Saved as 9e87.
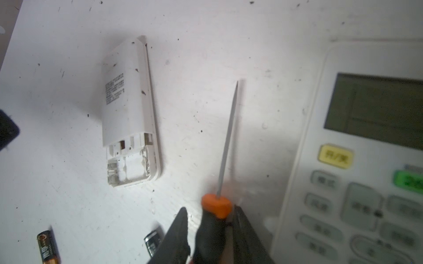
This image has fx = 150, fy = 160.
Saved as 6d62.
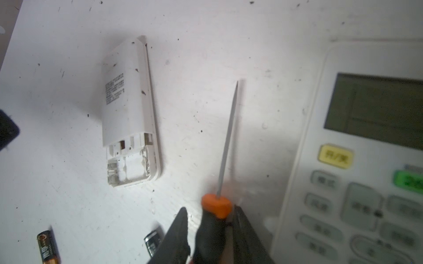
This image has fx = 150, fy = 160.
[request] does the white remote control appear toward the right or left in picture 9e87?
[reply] left
